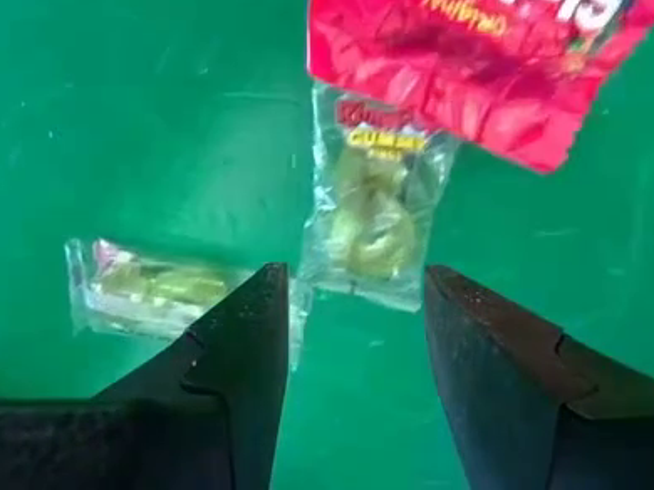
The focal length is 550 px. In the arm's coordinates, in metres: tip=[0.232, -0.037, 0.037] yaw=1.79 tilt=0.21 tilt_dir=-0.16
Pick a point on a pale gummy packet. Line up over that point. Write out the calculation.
Pale gummy packet: pixel (366, 205)
Going straight down, the gripper lands at: (359, 187)
Offset right in the picture ≈ 0.003 m
Offset up in the picture ≈ -0.007 m
Picture right, in the arm's axes = (cos(yaw), sin(yaw)) = (cos(1.79), sin(1.79)) = (-0.217, 0.976)
Picture up, in the arm's axes = (-sin(yaw), cos(yaw)) = (-0.976, -0.217)
Move = offset right * picture right + offset up * picture up = 0.003 * (-0.217, 0.976) + (-0.007) * (-0.976, -0.217) = (0.006, 0.004) m
New position = tip + move = (0.232, -0.037) + (0.006, 0.004) = (0.238, -0.033) m
Length of the move = sqrt(0.006^2 + 0.004^2) = 0.007 m
Lined up before moving (within 0.02 m)? 0.007 < 0.02, so yes
